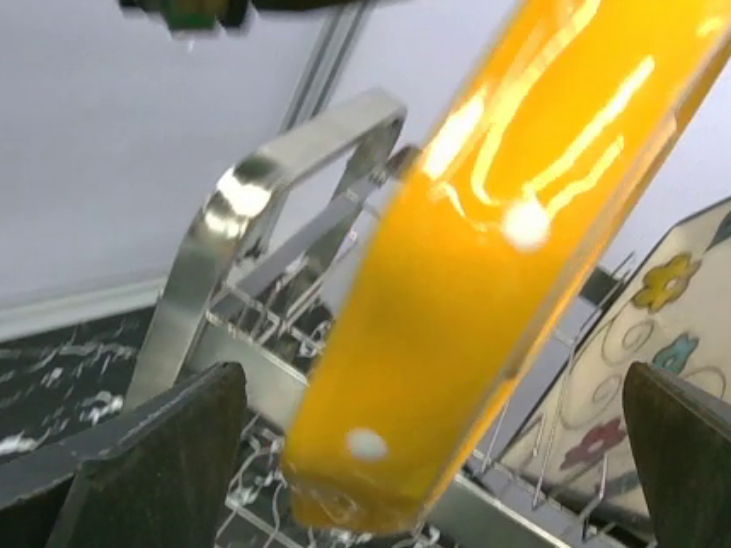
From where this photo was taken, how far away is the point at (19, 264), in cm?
71.9 centimeters
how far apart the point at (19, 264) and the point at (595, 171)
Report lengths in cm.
73.2 centimeters
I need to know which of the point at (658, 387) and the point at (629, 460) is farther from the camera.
the point at (629, 460)
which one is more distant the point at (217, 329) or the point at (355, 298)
the point at (217, 329)
